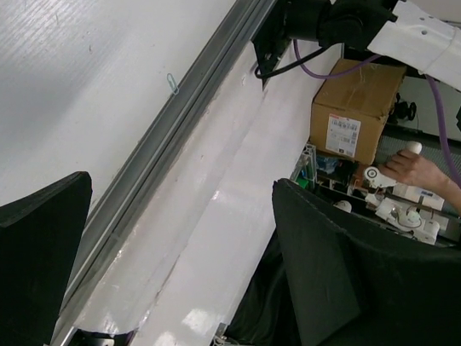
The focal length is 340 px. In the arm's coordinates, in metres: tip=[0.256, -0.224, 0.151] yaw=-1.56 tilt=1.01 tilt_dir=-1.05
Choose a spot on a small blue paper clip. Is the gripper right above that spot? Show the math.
Small blue paper clip: pixel (173, 83)
Spot straight below the gripper: (14, 114)
Gap right in the picture: about 0.171 m
Gap up in the picture: about -0.019 m (measured parallel to the ground, though from here the point appears above the landing spot)
Picture right, in the arm's axes = (cos(yaw), sin(yaw)) = (cos(-1.56), sin(-1.56)) = (0.011, -1.000)
Picture up, in the arm's axes = (-sin(yaw), cos(yaw)) = (1.000, 0.011)
Move = gap right * picture right + gap up * picture up = 0.171 * (0.011, -1.000) + (-0.019) * (1.000, 0.011) = (-0.017, -0.171) m
Goal = tip + move = (0.256, -0.224) + (-0.017, -0.171) = (0.239, -0.395) m
Distance to move = sqrt((-0.017)^2 + (-0.171)^2) = 0.172 m
Lined up (within 0.02 m)? 0.172 >= 0.02, so no
